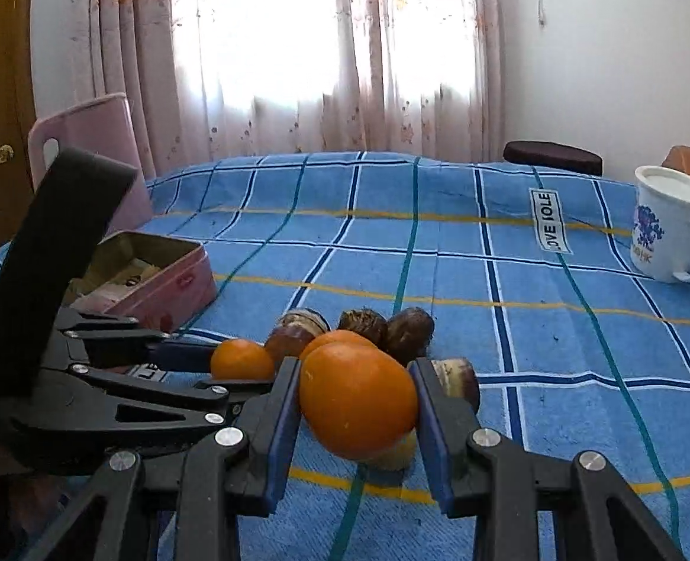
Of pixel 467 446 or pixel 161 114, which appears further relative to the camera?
pixel 161 114

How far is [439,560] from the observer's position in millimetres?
108

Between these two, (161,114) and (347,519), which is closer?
(347,519)

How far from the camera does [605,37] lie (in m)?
1.425

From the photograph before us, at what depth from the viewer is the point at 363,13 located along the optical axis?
1231 millimetres

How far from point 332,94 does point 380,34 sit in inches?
14.88

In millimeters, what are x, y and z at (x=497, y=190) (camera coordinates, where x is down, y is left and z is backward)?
(-102, -174, -380)

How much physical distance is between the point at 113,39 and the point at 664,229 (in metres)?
1.278

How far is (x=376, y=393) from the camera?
95 millimetres

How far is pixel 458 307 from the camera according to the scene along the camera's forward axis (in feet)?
0.848

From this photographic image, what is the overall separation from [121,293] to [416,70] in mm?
1770

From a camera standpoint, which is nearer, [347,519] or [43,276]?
[43,276]

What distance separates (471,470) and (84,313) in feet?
0.670

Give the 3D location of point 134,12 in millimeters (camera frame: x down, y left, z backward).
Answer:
(-821, 661, -748)

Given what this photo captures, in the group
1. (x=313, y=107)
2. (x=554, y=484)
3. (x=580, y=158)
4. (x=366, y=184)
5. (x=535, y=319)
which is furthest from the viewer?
(x=580, y=158)

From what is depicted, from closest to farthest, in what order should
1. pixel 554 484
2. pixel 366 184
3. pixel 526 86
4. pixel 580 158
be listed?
1. pixel 554 484
2. pixel 366 184
3. pixel 580 158
4. pixel 526 86

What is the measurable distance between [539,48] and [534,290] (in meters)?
2.455

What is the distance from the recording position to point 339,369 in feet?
0.327

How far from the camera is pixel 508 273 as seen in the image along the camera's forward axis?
29.4cm

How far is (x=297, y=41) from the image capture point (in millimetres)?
1159

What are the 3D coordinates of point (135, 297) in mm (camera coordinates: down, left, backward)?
(13, 146, -224)

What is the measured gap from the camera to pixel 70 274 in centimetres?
8.6

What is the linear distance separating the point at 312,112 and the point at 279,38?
0.340 m
